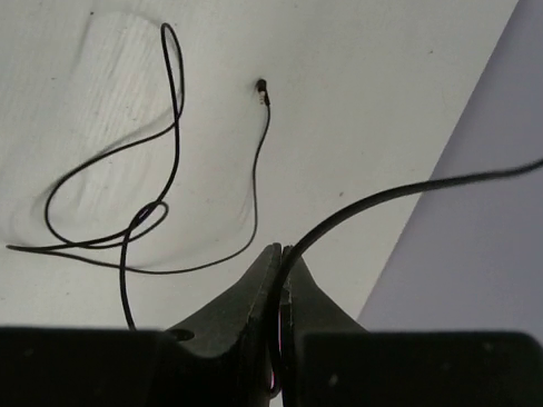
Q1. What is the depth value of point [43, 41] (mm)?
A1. approx. 254 millimeters

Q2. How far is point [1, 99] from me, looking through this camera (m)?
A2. approx. 0.253 meters

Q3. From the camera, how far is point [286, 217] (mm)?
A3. approx. 475 millimeters

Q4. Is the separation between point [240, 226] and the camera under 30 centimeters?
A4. no

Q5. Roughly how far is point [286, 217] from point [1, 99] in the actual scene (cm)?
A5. approx. 28.8 centimeters

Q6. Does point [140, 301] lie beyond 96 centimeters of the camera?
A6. no

